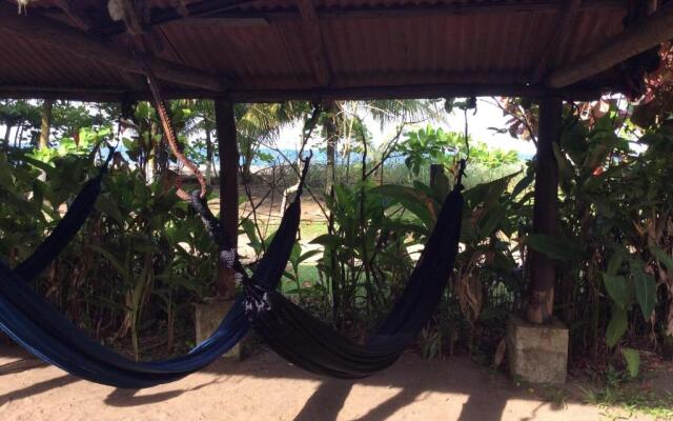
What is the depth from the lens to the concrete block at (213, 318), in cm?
266.0
